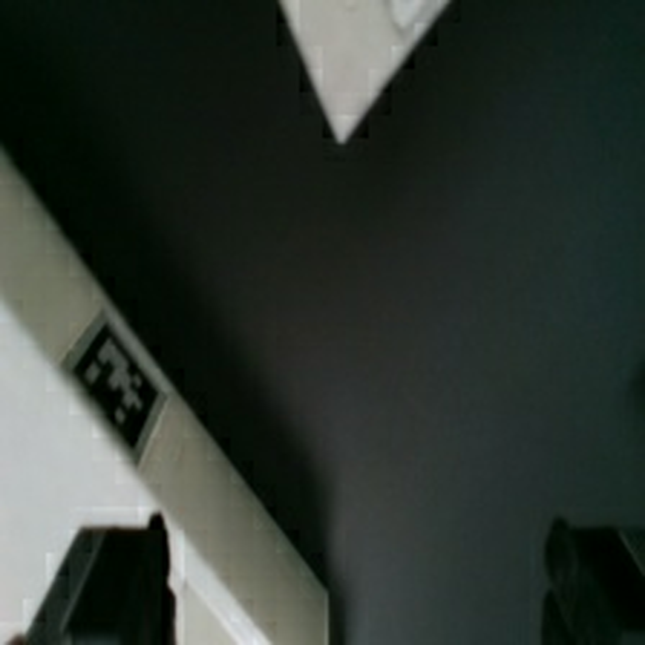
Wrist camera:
Where along the depth axis is the surface at 522,90, counting from the camera?
Options: 13.4 cm | 7.3 cm
Answer:
13.4 cm
Find the distance between the surface at 211,594 and the camera.
Options: 23.8 cm | 7.1 cm | 13.0 cm
Answer:
13.0 cm
Depth to the surface at 493,128, please.
Options: 13.6 cm | 9.6 cm | 19.3 cm
Answer:
13.6 cm
Say how far the surface at 251,459 is from the surface at 493,128.
Options: 3.5 cm | 9.8 cm | 5.9 cm
Answer:
9.8 cm
